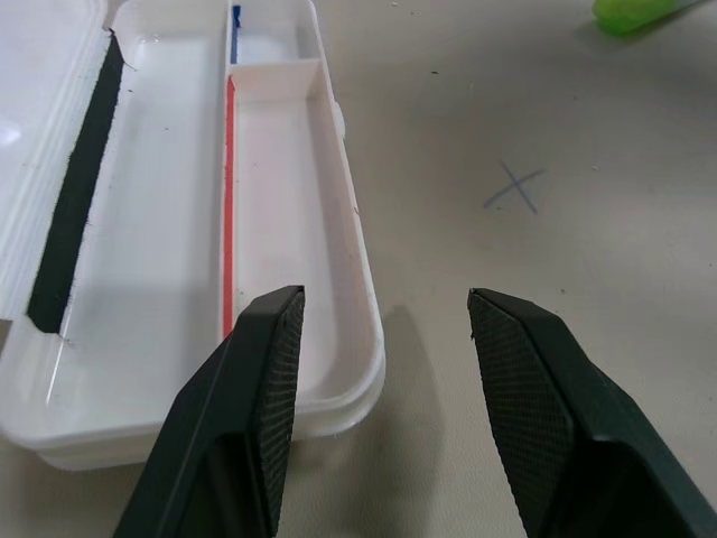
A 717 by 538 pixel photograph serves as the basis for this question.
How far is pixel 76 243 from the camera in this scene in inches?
5.05

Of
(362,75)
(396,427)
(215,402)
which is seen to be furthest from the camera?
(362,75)

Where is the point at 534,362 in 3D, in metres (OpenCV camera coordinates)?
(0.028, 0.014, 0.069)

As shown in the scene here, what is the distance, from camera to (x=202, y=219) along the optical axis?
0.147 metres

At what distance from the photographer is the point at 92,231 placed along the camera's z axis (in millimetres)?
139

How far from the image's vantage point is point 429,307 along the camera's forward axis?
12.1 cm

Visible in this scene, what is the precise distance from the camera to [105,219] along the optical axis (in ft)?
0.470

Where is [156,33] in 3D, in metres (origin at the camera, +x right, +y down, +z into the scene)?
(-0.093, -0.110, 0.202)

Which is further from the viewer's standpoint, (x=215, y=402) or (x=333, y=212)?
(x=333, y=212)

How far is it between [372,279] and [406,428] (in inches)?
1.65

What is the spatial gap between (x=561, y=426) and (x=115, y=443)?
86mm

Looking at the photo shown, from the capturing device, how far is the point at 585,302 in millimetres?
123

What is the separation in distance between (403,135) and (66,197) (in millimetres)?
112

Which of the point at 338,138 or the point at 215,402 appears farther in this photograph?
the point at 338,138

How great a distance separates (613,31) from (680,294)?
0.488ft

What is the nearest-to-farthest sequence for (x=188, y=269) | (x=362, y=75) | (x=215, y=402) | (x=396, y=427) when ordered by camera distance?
(x=215, y=402), (x=396, y=427), (x=188, y=269), (x=362, y=75)

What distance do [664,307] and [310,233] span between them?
0.106 m

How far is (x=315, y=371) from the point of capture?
12.4 centimetres

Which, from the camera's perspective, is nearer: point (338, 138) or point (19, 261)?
point (19, 261)

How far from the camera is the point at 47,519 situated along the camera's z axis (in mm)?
92

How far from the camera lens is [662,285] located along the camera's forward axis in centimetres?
12.7

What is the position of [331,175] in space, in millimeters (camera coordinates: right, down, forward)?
(-9, -33, 151)
